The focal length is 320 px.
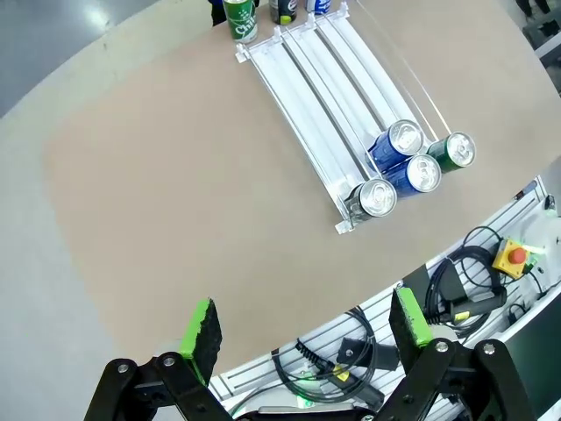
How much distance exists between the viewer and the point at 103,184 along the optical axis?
54.2 centimetres

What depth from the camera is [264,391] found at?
64.9 centimetres

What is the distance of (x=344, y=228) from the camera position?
0.532 metres

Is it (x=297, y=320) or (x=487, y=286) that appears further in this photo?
(x=487, y=286)

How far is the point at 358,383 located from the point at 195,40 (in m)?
0.809

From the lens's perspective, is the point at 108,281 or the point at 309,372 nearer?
the point at 108,281

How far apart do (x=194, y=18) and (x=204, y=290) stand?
142.1 cm

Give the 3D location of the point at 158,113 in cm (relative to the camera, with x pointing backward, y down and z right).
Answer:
(-54.4, -18.9, -22.8)

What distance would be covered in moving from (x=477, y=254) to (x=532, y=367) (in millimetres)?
390

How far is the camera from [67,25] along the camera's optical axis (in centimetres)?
137.9

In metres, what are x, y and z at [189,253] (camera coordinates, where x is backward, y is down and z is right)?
(-0.537, 0.068, -0.158)

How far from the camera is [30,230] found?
80.4 centimetres

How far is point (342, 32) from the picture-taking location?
0.544 meters

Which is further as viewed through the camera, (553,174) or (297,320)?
(553,174)

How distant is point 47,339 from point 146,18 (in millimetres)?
1559

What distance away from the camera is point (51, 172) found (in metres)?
0.543

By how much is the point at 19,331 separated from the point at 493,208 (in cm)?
146.2

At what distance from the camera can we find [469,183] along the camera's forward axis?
54.1 cm

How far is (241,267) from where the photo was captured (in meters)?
0.536

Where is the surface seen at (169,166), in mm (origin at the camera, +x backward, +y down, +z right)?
(-542, -87, -198)

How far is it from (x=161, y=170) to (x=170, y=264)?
0.553 feet
